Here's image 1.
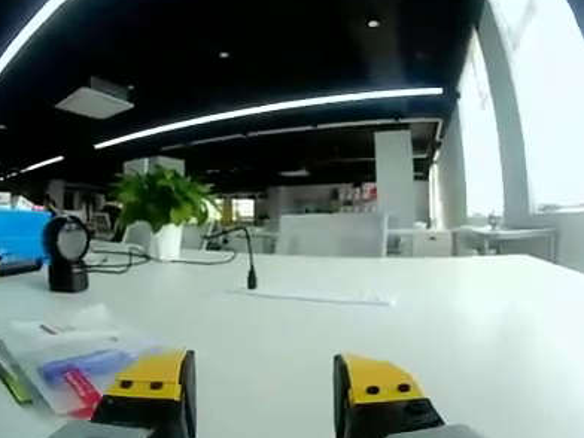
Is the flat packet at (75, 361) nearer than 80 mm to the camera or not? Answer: No.
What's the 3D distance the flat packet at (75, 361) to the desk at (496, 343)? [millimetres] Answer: 386 mm.
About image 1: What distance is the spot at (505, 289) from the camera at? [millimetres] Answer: 454 mm.
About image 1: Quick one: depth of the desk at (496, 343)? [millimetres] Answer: 259 mm.
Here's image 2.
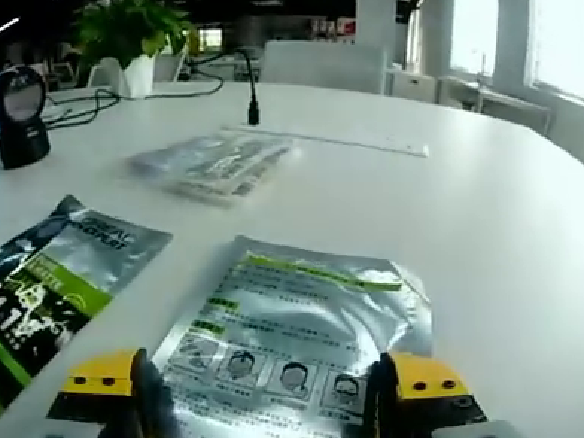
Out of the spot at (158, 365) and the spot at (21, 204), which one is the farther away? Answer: The spot at (21, 204).
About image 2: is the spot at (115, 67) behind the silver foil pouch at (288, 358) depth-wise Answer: Yes.
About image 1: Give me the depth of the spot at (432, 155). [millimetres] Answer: 5350 mm.
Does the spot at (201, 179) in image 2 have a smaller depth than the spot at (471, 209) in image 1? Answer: Yes.
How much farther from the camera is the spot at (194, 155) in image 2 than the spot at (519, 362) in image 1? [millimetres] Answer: 94 mm.
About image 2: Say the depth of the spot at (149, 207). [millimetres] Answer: 233 mm.
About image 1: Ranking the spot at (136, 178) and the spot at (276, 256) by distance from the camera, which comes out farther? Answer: The spot at (276, 256).
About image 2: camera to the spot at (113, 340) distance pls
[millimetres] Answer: 123 mm.
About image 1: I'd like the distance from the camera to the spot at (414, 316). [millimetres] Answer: 389 mm.
